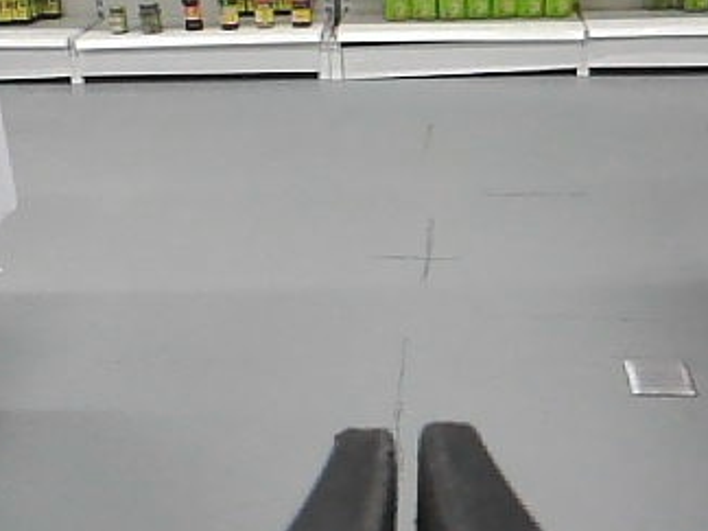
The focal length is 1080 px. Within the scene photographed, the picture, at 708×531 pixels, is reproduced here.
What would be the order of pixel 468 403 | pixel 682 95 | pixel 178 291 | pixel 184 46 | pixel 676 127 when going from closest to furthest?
pixel 468 403, pixel 178 291, pixel 676 127, pixel 682 95, pixel 184 46

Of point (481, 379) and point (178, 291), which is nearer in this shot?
point (481, 379)

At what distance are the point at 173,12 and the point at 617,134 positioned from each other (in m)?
1.854

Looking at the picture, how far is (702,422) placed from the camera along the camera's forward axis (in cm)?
181.4

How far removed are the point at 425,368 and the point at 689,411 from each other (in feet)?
1.575

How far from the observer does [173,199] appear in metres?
2.876

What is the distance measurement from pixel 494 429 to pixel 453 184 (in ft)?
3.896

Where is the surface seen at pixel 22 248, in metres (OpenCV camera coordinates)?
(-0.791, -0.043, 2.626)

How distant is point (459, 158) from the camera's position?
3.091m

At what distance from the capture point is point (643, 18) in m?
3.921

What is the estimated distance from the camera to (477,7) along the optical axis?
12.995ft

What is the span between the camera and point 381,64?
153.49 inches

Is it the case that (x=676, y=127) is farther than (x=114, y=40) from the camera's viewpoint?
No

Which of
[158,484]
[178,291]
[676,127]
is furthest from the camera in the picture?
[676,127]

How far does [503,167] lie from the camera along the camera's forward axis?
118.88 inches

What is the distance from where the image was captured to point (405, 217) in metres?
2.704

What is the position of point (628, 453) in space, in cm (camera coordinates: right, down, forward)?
(44.3, 30.5, 174.9)

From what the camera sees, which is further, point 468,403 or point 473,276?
point 473,276

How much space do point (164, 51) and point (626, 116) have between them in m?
1.666

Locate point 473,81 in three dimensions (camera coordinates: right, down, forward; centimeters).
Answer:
(42.1, -65.4, 381.9)

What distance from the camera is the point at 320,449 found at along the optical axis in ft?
5.911

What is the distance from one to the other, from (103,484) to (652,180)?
1.735 metres

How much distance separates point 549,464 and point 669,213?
112.7 cm
